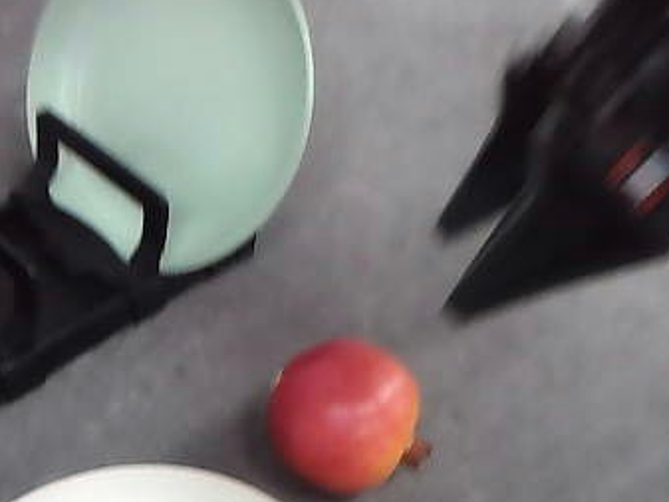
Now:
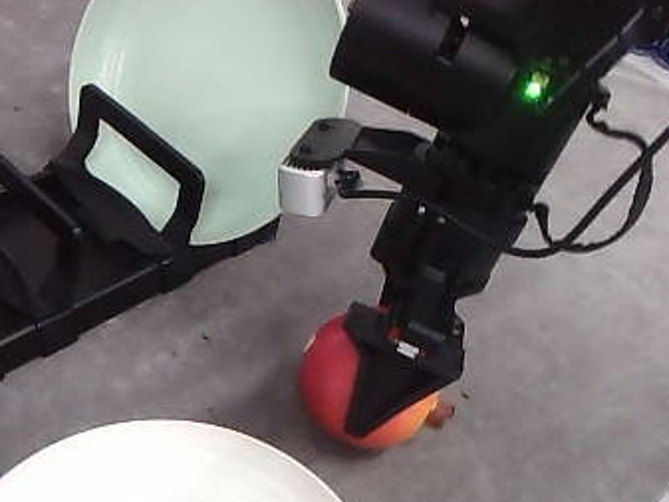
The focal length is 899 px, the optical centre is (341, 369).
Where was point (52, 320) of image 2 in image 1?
[15, 364]
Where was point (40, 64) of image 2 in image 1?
[3, 86]
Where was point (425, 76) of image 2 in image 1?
moved
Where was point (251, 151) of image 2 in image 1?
[220, 167]
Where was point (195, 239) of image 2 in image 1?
[164, 266]
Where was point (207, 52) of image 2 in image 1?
[168, 68]
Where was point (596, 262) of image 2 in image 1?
hidden
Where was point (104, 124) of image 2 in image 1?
[64, 149]
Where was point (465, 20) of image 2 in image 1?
moved
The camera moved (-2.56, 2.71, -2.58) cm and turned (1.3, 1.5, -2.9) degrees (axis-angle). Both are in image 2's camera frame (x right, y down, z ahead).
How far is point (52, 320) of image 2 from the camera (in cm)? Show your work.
In image 1: (15, 364)
Lens distortion: small
Corrected for the turn = (15, 364) rotated by (-1.3, -1.5, 2.9) degrees = (-12, 367)
Disparity in x = -12 - 52 = -64 px
Pixels from centre = -12 - 341 = -353 px
Depth = (focal length * move right - pixels from centre * move ahead) / disparity = (899 * (-2.56) - (-353) * (-2.58)) / (-64) = (-2301.44 - 910.74) / (-64) = -3212.18 / (-64) = 50.2 cm
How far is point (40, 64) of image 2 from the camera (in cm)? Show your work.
In image 1: (3, 86)
Lens distortion: small
Corrected for the turn = (3, 86) rotated by (-1.3, -1.5, 2.9) degrees = (-7, 88)
Disparity in x = -7 - 40 = -47 px
Pixels from centre = -7 - 341 = -348 px
Depth = (focal length * move right - pixels from centre * move ahead) / disparity = (899 * (-2.56) - (-348) * (-2.58)) / (-47) = (-2301.44 - 897.84) / (-47) = -3199.28 / (-47) = 68.1 cm
